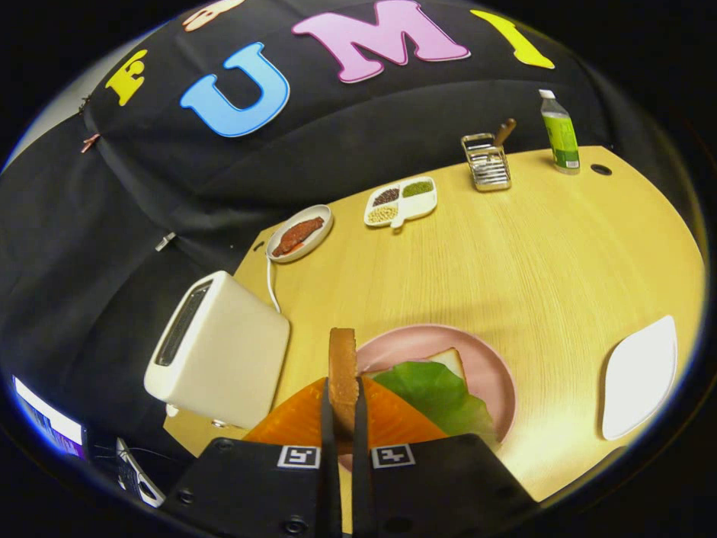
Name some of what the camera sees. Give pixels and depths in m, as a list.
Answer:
- white toaster [222,350]: 0.248 m
- round pink plate [488,362]: 0.194 m

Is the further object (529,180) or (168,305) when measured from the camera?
(168,305)

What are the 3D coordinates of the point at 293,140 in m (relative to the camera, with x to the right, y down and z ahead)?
(-0.170, -0.402, 0.579)

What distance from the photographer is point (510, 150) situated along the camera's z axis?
48.8 cm

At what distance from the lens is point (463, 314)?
0.26 m

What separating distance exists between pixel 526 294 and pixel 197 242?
112.9 cm

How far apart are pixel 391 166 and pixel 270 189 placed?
1.247 ft

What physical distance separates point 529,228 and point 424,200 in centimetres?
21.3

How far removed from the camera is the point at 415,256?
37.3cm

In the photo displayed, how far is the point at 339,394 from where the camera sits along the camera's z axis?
11.2 centimetres

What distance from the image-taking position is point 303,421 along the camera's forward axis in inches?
3.48

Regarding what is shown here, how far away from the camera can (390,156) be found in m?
0.59

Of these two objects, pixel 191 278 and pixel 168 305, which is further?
pixel 191 278

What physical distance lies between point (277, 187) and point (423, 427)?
2.551ft

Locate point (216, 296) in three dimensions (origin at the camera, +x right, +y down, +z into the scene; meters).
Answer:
(-0.172, 0.036, 0.266)

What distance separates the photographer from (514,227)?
315mm

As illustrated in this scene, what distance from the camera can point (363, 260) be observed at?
16.92 inches

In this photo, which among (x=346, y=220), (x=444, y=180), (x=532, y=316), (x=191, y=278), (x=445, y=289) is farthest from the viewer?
(x=191, y=278)
